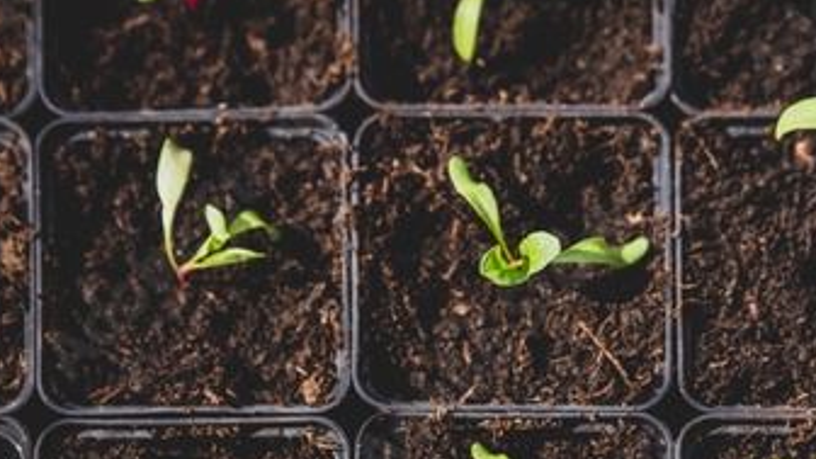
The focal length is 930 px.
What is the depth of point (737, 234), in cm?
28.4
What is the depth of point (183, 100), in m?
0.289
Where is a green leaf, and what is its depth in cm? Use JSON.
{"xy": [477, 197], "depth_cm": 26.4}
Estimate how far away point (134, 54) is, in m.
0.290
